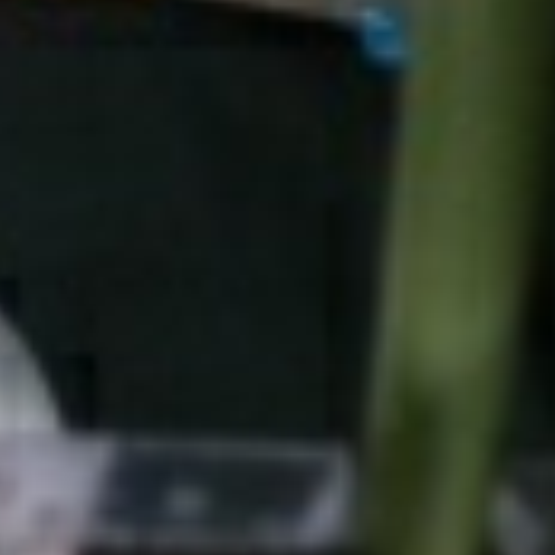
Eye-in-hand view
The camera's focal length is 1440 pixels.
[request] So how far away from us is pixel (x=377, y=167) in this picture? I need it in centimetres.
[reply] 107.3 cm
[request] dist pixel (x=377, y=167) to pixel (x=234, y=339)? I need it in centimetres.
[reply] 16.6 cm
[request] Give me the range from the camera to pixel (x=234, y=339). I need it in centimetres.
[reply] 106.4 cm
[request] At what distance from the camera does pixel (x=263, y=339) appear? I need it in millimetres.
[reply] 1062 mm
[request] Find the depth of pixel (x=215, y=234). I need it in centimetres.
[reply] 107.5 cm
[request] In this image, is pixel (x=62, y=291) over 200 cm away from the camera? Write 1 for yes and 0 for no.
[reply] 0
